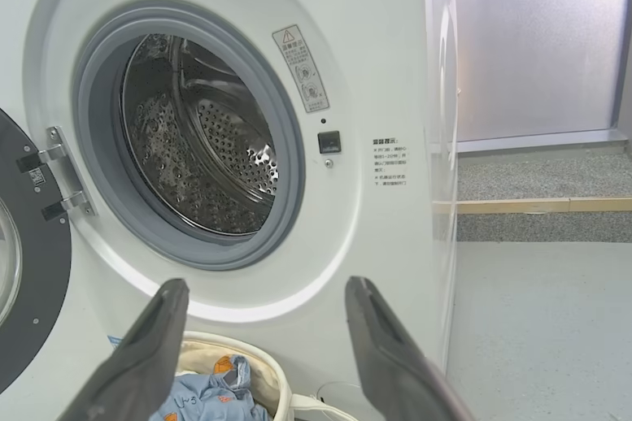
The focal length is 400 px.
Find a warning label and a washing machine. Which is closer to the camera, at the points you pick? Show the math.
Warning label: pixel (291, 45), depth ≈ 35.7 cm
Washing machine: pixel (201, 136), depth ≈ 79.9 cm
Compare the depths: 35.7 < 79.9
Answer: warning label
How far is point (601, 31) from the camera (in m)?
0.891
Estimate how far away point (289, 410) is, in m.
0.457
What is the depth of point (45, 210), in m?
0.534
